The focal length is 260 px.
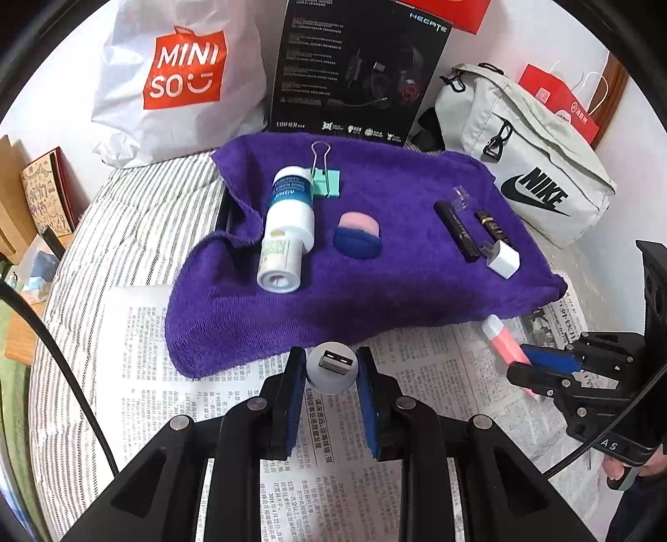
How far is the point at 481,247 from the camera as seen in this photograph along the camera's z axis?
0.767ft

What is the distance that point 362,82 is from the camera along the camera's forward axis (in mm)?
253

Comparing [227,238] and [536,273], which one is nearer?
[227,238]

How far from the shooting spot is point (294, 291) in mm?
176

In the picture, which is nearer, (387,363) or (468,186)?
(387,363)

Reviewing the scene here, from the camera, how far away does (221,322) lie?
126 mm

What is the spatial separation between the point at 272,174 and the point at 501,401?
0.986 feet

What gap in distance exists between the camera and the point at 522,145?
0.246 meters

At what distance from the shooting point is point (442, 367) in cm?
17.0

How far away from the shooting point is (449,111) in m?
0.305

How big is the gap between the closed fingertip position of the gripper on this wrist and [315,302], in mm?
30

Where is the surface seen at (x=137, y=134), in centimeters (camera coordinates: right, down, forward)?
(-21.8, -17.7, 18.7)

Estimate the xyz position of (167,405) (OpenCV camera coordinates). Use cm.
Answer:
(-9.9, 7.1, 12.2)

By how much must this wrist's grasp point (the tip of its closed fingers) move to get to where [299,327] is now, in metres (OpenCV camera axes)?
(-0.017, -0.013, 0.015)

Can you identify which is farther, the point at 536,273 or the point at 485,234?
the point at 485,234

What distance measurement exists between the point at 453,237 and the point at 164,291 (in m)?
0.268

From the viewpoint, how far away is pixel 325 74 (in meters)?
0.240

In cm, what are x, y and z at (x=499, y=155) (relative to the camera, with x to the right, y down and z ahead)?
(24.1, -19.1, 26.7)

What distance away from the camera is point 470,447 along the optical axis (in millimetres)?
59

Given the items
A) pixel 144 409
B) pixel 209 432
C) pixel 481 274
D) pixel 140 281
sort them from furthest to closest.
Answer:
pixel 481 274 > pixel 140 281 > pixel 144 409 > pixel 209 432

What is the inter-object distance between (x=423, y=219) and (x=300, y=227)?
148 mm

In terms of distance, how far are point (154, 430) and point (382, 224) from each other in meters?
0.246

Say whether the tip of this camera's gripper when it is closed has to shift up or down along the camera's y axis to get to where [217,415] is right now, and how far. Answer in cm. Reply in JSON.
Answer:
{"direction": "down", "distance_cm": 3.9}

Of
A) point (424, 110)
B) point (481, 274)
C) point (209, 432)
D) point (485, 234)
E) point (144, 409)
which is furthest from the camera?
point (424, 110)

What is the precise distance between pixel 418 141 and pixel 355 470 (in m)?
0.461

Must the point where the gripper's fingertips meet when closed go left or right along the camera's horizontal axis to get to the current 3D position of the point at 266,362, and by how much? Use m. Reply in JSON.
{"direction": "left", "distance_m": 0.039}

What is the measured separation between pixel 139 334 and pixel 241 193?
0.133 metres
